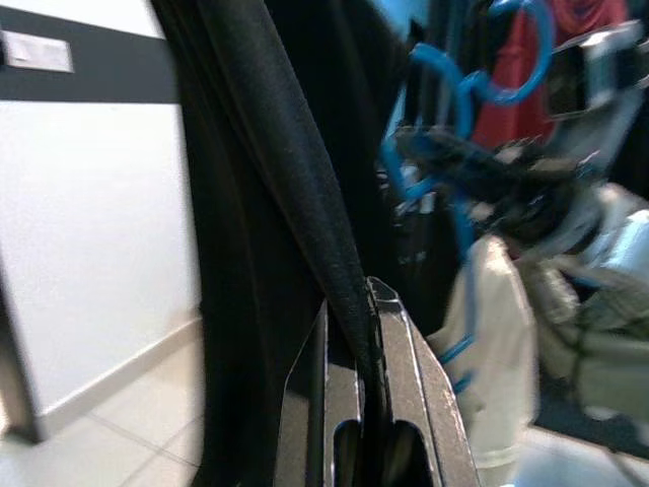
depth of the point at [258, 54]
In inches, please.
I'd say 3.3 in.
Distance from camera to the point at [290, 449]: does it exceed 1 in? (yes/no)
yes
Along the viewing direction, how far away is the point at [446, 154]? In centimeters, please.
The point at [446, 154] sits about 25.1 cm away.
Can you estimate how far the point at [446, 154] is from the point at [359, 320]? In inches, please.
Roughly 7.8 in in a straight line.
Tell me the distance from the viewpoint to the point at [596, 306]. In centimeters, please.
Looks like 82.4 cm.
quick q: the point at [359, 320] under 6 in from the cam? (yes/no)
yes
